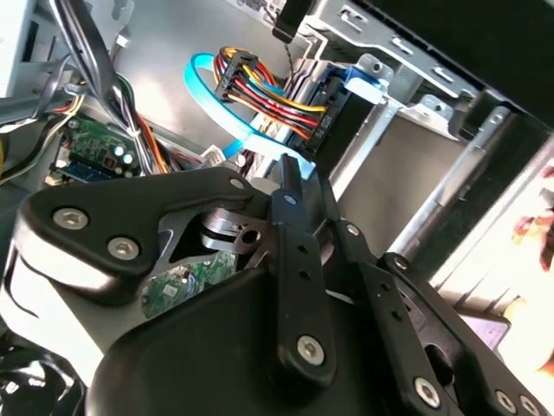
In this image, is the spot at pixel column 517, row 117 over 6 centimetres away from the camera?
Yes.
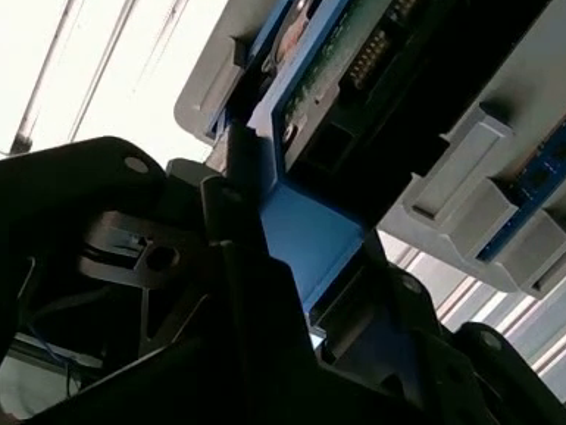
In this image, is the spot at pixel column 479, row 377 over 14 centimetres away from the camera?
No.
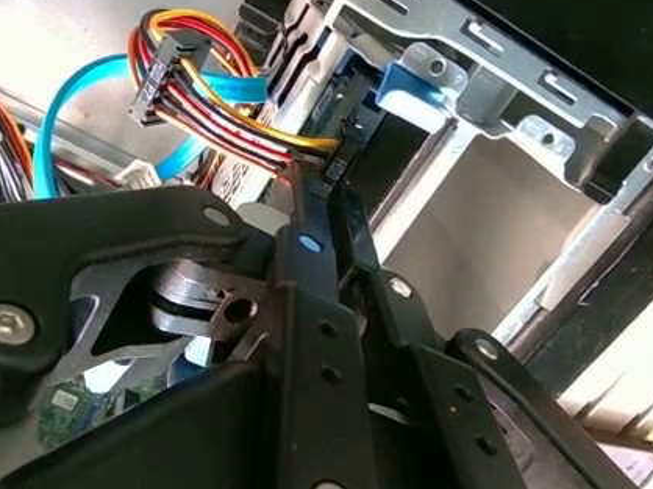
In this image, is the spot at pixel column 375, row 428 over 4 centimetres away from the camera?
Yes.
